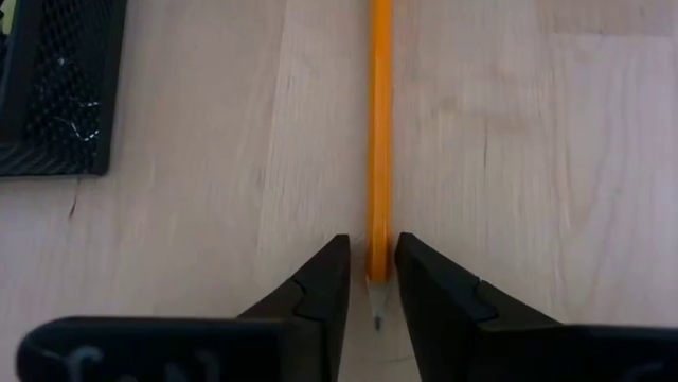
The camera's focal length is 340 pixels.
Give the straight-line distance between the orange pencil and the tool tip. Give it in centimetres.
2.2 cm
